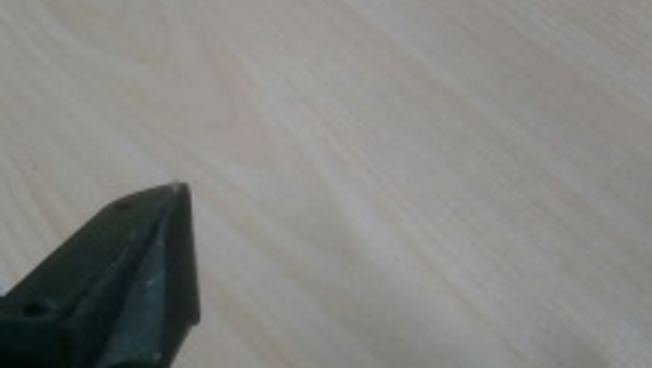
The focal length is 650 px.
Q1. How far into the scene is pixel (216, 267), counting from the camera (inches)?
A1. around 5.8 inches

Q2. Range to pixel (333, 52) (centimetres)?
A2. around 17.2 centimetres

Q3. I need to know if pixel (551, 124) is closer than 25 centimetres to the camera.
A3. yes

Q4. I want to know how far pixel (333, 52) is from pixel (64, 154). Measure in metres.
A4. around 0.073 metres

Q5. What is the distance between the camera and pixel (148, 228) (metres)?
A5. around 0.084 metres

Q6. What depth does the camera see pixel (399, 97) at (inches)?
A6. around 6.4 inches

